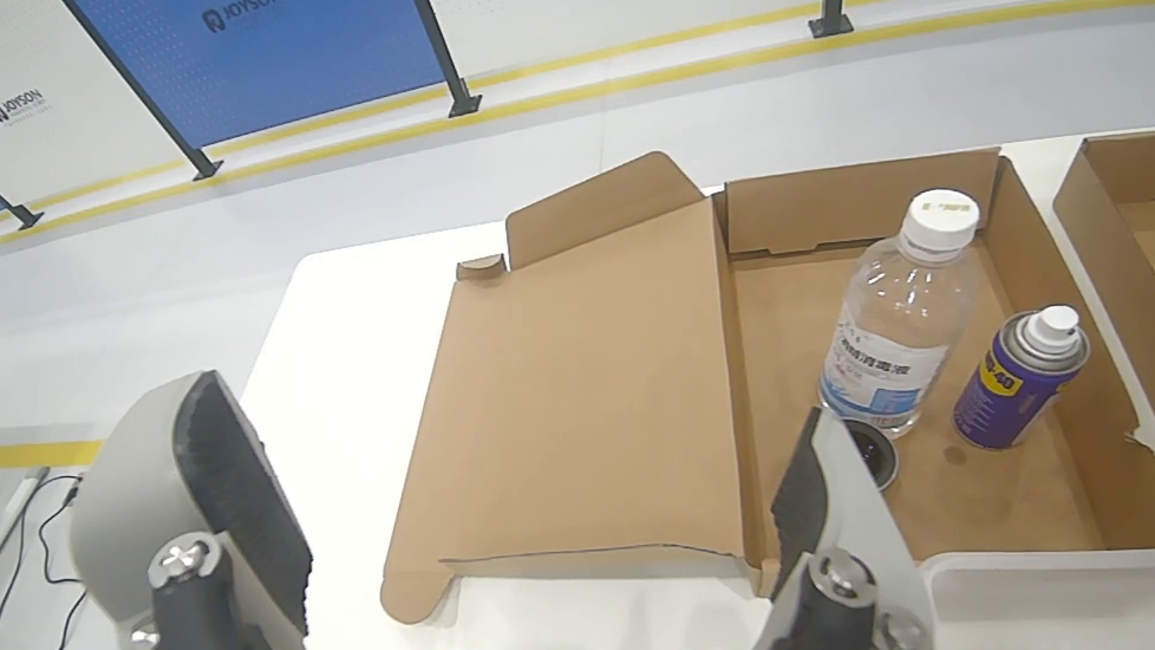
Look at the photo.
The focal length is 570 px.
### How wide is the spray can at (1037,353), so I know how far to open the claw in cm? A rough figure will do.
around 4 centimetres

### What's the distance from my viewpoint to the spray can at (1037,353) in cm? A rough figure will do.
around 29 centimetres

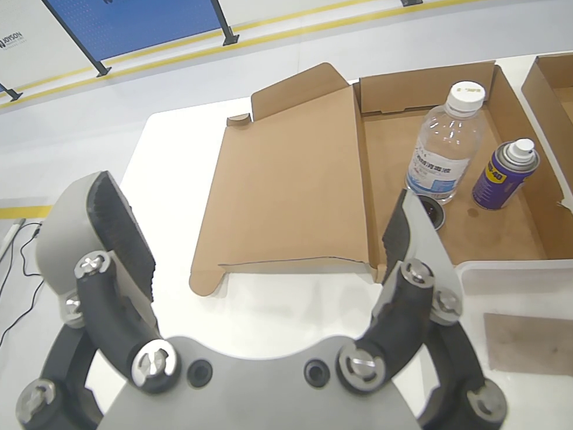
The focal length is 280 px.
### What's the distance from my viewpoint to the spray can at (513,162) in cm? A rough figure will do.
around 29 centimetres

